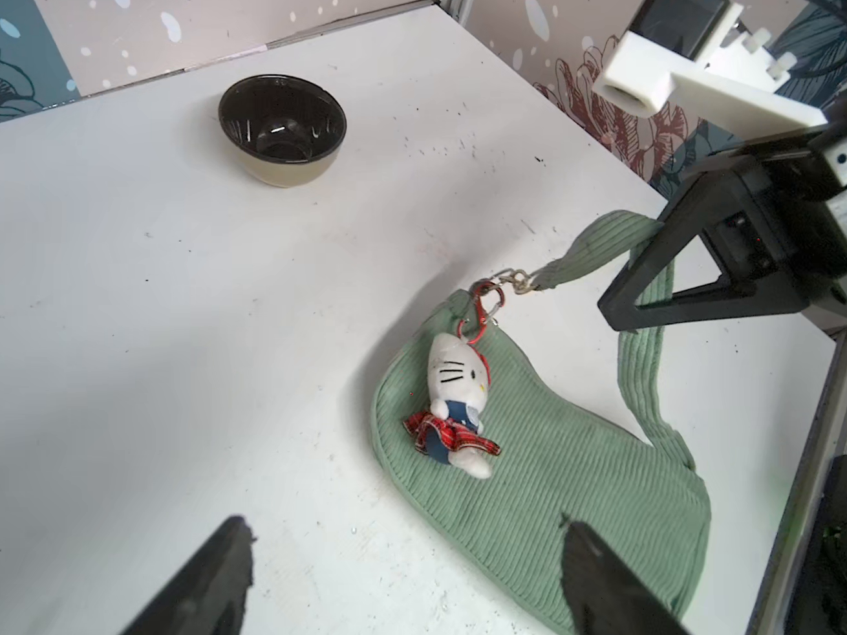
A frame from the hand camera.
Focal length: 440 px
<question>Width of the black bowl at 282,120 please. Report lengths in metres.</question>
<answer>Best guess: 0.101 metres.</answer>
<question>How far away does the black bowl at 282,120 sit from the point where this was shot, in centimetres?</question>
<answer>That's 43.4 centimetres.</answer>
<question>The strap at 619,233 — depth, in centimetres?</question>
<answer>I'd say 22.5 centimetres.</answer>
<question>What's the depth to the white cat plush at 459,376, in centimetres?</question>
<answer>About 30.4 centimetres.</answer>
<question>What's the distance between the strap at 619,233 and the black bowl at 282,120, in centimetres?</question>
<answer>It's about 34.0 centimetres.</answer>
